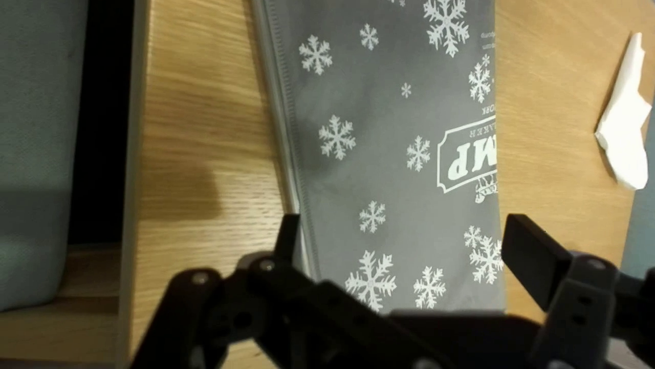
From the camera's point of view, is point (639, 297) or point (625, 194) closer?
point (639, 297)

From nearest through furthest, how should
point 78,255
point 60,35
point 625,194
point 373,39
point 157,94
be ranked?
point 157,94, point 373,39, point 60,35, point 78,255, point 625,194

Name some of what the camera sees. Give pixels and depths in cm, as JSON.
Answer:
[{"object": "ridged strip", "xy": [288, 97], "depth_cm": 18.6}]

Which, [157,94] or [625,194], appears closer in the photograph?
[157,94]

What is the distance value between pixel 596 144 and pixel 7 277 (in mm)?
650

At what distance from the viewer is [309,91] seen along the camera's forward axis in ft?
0.629

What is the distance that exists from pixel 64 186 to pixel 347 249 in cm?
33.1

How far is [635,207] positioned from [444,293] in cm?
46.3

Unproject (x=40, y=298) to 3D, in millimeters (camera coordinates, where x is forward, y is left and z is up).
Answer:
(407, 314, -121)

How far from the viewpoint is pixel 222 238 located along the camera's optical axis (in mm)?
185

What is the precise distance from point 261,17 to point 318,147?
0.225 feet

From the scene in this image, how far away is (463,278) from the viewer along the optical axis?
0.973 feet

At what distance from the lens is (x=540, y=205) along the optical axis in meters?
0.382

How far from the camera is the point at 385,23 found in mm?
209

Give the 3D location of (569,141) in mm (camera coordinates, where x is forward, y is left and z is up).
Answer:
(396, -252, 47)

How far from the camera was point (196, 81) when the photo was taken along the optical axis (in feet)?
0.534

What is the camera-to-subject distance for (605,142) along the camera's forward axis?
0.436m

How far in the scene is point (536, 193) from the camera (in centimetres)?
37.2
